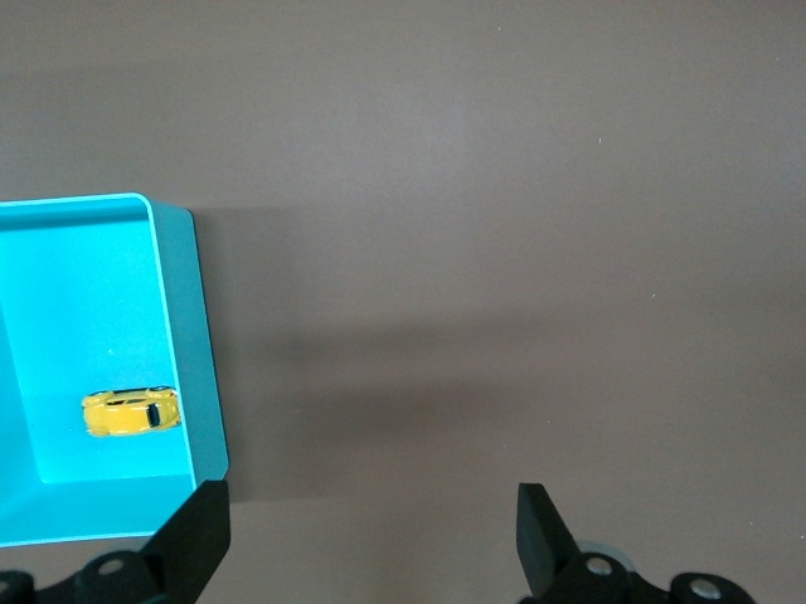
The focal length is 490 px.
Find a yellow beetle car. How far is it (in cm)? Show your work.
Position in the image: (139, 409)
Edges: (129, 390), (133, 435)
Size in the image = sqrt((133 - 129)^2 + (435 - 390)^2) = 45 px
Physical size ≈ 4.9 cm
Depth = focal length * physical size / size in the image = 490 * 4.9 / 45 = 53.4 cm
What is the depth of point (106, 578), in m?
0.099
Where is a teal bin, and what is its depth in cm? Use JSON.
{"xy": [102, 298], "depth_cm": 52.6}
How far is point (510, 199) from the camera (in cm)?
50.7
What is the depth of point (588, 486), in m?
0.571
